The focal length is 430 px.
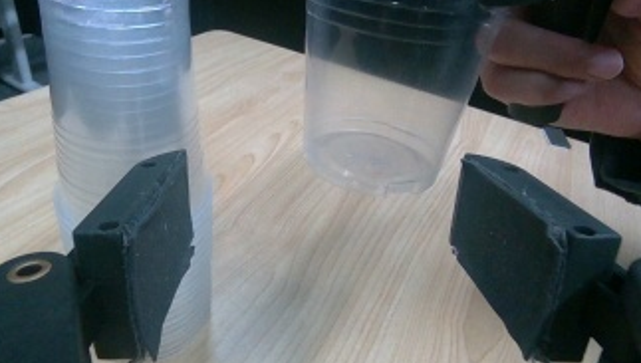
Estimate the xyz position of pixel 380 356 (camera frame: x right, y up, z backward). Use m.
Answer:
(0.033, -0.098, -0.250)

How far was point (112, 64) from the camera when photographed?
0.138 m

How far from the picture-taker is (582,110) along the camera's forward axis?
21.8cm

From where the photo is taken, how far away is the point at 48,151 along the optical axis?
13.87 inches

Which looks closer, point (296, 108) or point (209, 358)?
point (209, 358)

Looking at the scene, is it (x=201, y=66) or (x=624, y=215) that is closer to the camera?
(x=624, y=215)

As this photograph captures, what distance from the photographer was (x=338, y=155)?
0.472 feet

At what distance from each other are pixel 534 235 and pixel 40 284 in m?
0.083

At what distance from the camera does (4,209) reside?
29.1 cm

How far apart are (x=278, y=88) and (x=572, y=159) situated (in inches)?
13.14

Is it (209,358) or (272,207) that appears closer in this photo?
(209,358)

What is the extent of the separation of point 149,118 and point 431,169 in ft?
0.333

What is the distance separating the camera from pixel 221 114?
1.482 ft

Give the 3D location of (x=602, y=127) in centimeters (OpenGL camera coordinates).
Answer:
(14.0, 2.7, -22.5)

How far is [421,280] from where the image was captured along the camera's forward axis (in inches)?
11.88

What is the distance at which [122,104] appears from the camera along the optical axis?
0.476 feet

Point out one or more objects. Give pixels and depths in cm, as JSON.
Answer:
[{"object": "single cup", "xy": [384, 80], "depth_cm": 12.9}]

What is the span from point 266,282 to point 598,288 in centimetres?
22.3
